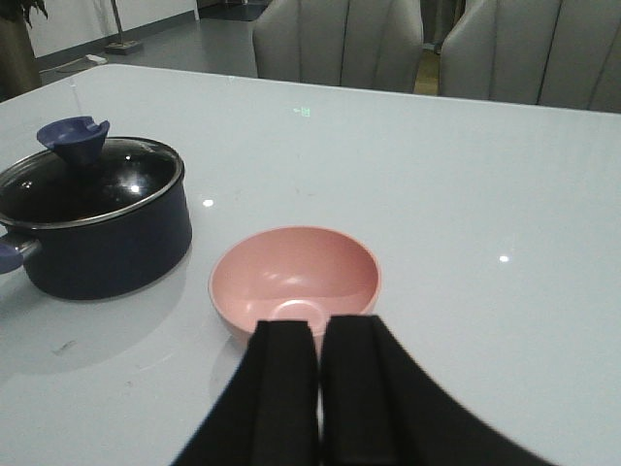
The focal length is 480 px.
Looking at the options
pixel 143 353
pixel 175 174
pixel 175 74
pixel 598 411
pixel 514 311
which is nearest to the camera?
pixel 598 411

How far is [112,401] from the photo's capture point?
0.351m

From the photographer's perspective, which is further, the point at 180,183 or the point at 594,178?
the point at 594,178

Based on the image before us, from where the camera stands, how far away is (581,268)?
467 millimetres

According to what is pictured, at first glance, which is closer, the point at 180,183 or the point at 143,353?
the point at 143,353

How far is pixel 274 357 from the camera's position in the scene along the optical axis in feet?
0.307

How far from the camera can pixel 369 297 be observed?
1.278 feet

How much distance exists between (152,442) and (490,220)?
40.5cm

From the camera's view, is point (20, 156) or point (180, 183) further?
point (20, 156)

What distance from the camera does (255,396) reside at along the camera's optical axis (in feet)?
0.269

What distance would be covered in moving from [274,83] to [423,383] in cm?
94.8

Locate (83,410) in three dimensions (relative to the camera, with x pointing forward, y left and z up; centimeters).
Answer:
(34.6, 16.0, -13.5)

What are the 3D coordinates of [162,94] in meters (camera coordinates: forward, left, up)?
(0.932, 0.280, 0.247)

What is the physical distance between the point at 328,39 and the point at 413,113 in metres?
0.677

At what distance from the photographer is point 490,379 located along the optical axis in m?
0.361

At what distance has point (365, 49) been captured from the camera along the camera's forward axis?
1345mm

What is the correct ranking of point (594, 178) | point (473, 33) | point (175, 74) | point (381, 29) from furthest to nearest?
point (381, 29), point (473, 33), point (175, 74), point (594, 178)

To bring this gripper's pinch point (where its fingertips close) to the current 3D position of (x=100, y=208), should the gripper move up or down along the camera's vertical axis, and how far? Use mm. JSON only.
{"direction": "up", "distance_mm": 43}

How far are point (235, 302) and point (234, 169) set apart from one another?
0.308 m

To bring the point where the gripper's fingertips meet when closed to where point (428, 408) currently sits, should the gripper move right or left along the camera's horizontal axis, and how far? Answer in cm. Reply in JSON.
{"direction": "right", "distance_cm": 1.7}

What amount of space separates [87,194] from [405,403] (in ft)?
1.325

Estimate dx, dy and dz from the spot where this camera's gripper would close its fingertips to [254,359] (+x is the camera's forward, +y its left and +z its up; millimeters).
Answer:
(-23, 13, 5)

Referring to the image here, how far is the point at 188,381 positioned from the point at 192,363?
1.6 centimetres

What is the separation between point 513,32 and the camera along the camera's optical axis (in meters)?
1.162

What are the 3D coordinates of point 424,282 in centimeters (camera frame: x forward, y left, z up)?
(45.3, -11.1, -5.7)

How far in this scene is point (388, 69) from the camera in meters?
1.292

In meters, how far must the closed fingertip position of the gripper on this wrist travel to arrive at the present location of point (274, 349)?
0.023
